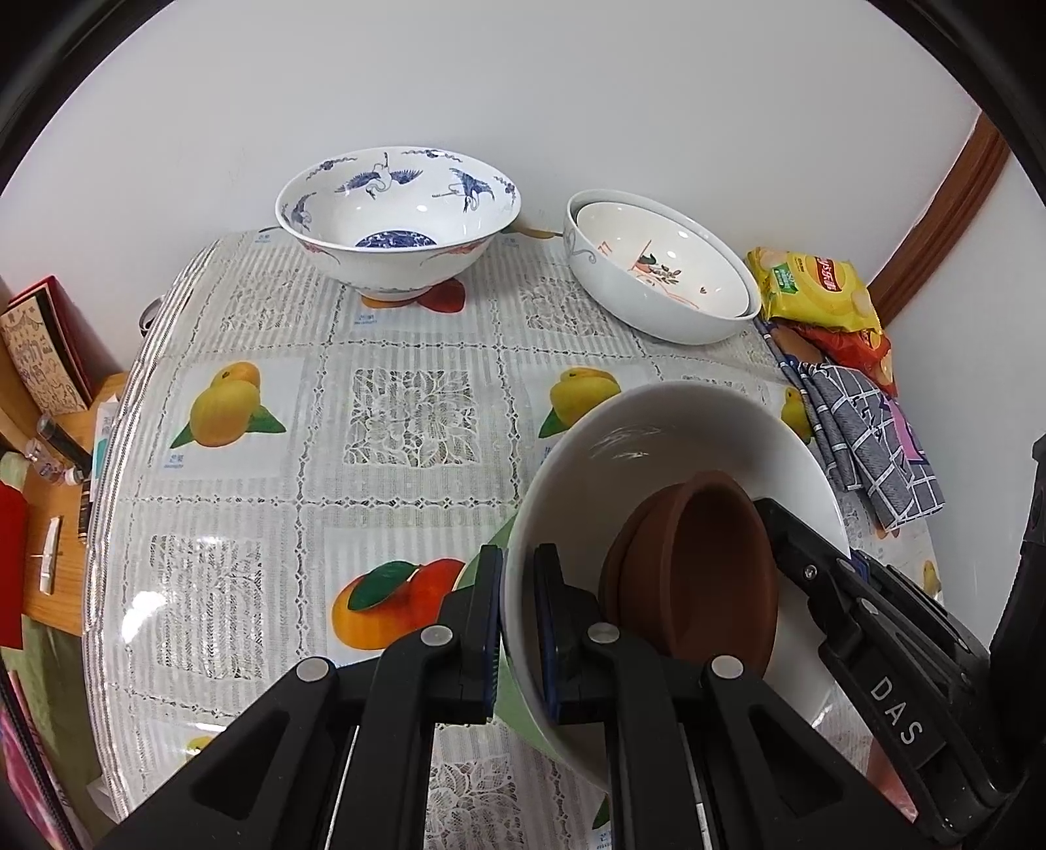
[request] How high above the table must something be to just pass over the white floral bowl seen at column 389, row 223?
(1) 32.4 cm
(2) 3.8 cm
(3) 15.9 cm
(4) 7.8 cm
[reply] 4
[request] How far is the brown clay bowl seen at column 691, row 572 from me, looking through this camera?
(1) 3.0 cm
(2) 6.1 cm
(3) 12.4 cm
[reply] 3
